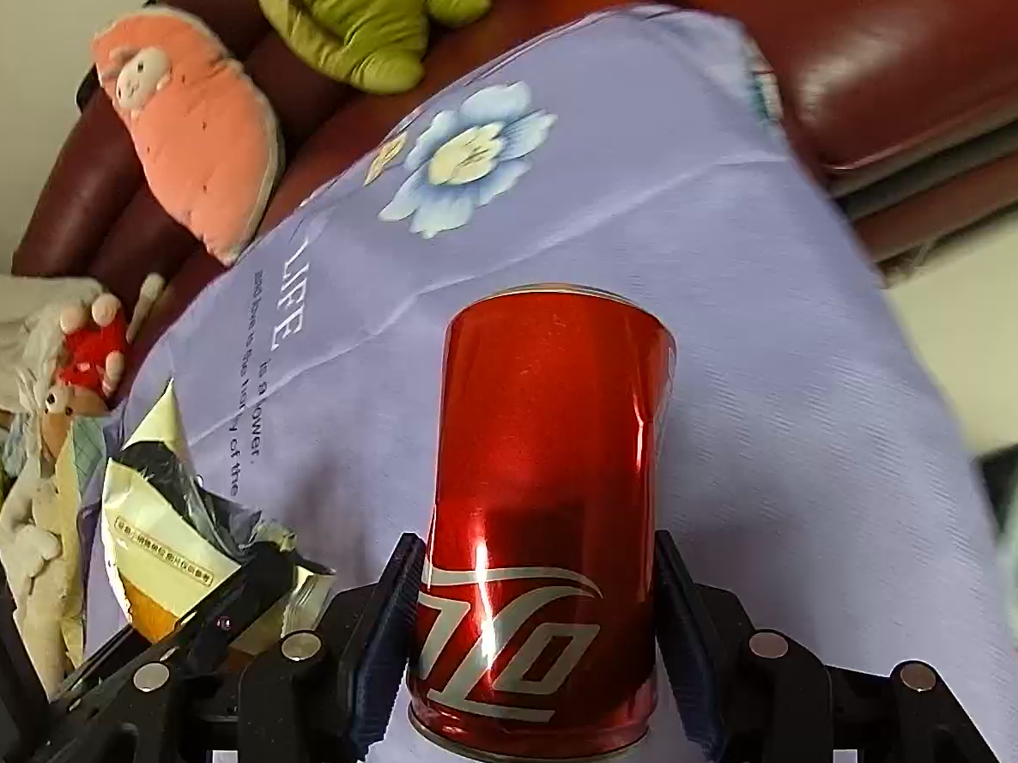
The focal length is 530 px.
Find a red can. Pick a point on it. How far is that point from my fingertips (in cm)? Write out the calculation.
Where the fingertips would meet: pixel (539, 559), depth ~ 12.9 cm
Red can: pixel (536, 602), depth ~ 8.7 cm
Ahead = object depth - fingertip depth = 8.7 - 12.9 = -4.2 cm
Right of the fingertips ~ -0.1 cm
Down from the fingertips ~ -0.4 cm
Distance = sqrt(ahead**2 + right**2 + down**2) = sqrt((-4.2)**2 + (-0.1)**2 + (-0.4)**2) = 4.2 cm
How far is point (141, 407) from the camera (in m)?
0.535
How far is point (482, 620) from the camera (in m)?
0.088
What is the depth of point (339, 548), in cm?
26.4
